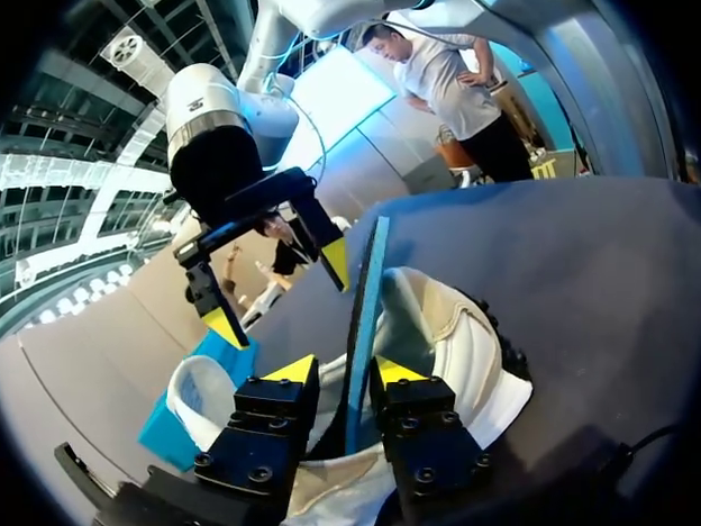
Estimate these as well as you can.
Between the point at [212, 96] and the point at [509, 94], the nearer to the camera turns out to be the point at [212, 96].
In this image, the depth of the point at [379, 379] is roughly 9.2 cm.
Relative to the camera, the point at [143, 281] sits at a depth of 177.0 cm.
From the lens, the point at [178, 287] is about 209.1 cm away.
